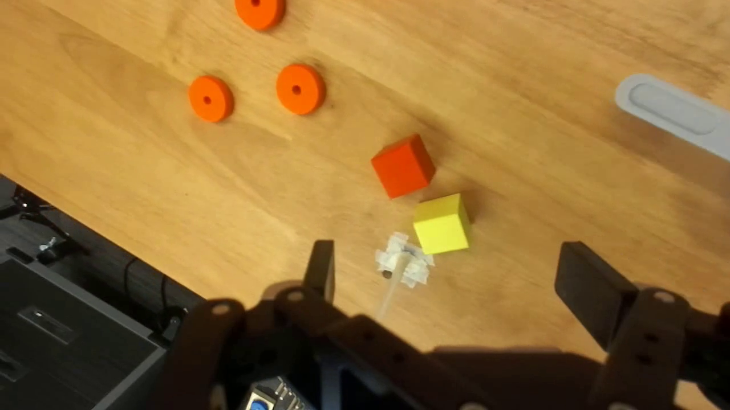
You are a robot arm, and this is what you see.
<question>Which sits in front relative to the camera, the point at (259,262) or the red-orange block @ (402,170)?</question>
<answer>the red-orange block @ (402,170)</answer>
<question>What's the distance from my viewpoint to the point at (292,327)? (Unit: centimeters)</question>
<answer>~10.6 centimeters</answer>
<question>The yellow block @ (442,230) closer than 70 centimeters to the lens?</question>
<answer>yes</answer>
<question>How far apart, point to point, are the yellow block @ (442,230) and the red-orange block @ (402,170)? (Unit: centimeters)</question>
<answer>~5.2 centimeters</answer>
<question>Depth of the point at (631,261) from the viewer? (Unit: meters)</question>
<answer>~0.294 meters</answer>
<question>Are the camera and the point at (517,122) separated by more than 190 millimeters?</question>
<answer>yes</answer>
